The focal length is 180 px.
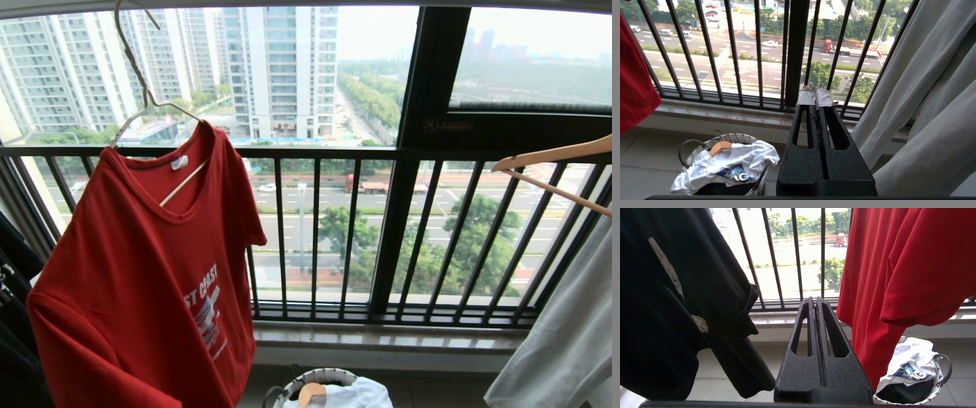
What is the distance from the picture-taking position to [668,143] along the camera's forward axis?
3.520 ft

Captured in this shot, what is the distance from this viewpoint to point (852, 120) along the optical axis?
1069 mm

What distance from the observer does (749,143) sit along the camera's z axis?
84.7 cm

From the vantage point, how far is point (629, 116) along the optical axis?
0.510m

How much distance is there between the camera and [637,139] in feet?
3.529

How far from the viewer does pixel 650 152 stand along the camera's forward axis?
3.361ft

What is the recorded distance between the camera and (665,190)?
0.888 meters
